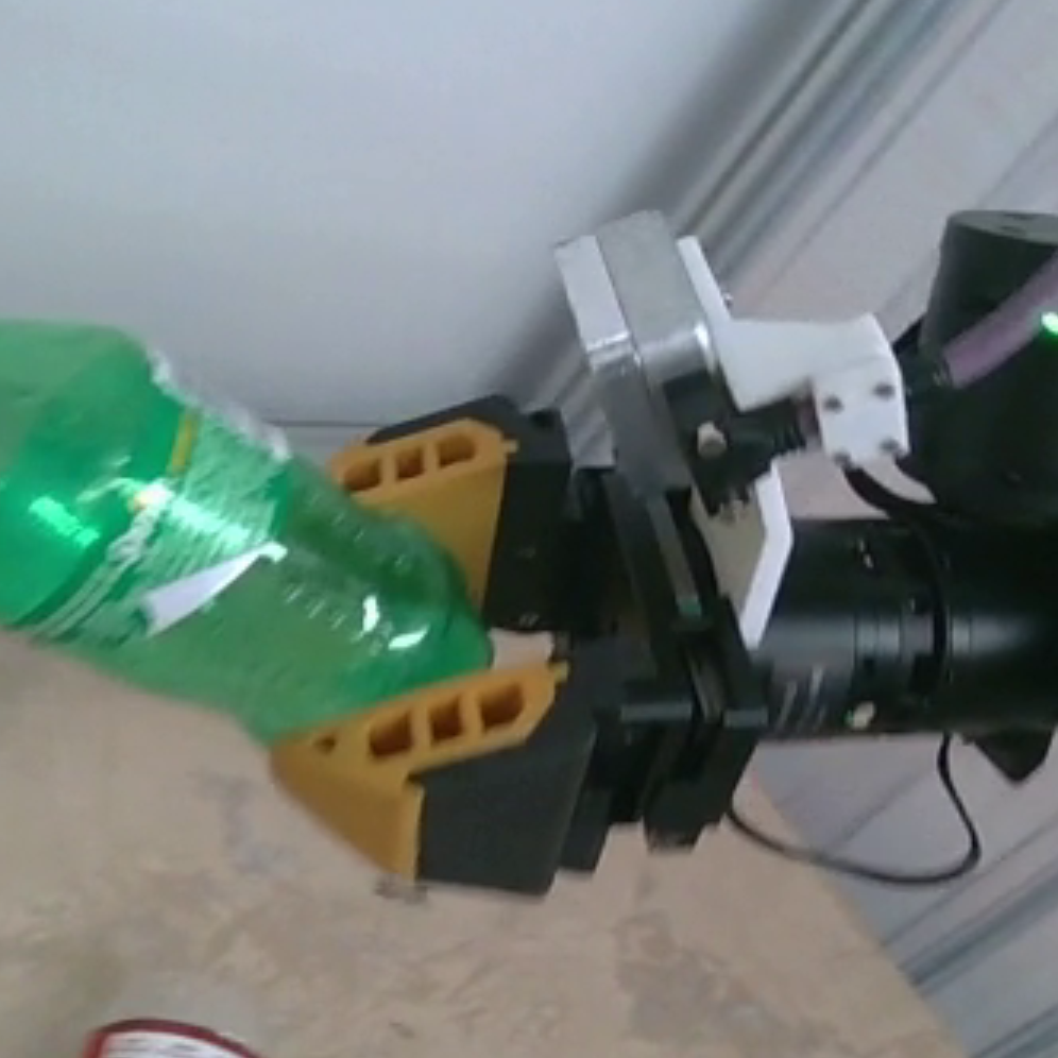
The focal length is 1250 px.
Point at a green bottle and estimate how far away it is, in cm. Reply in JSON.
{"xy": [173, 546], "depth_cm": 22.5}
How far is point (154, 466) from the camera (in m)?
0.219
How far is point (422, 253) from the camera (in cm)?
79.9
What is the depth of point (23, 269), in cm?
62.9
